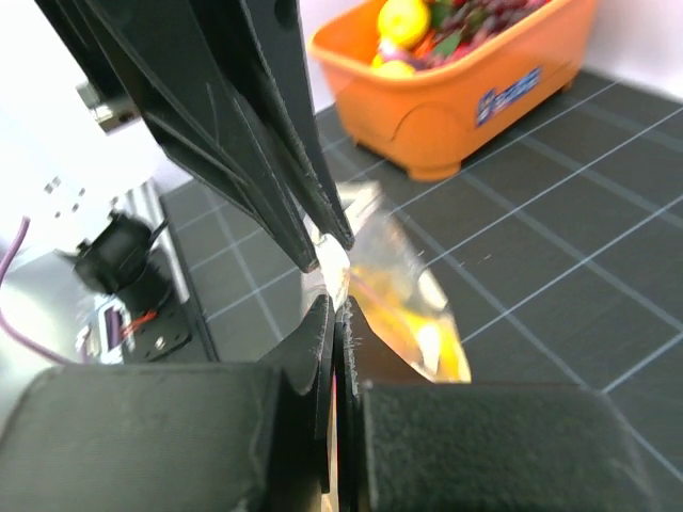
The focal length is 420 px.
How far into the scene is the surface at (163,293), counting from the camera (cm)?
55.0 centimetres
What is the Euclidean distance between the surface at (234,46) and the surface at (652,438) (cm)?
40.4 centimetres
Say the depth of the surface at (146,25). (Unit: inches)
3.9 inches
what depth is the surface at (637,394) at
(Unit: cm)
35.1 centimetres
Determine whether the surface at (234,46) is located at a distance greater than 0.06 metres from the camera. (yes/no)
Yes
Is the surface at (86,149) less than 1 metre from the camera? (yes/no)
Yes
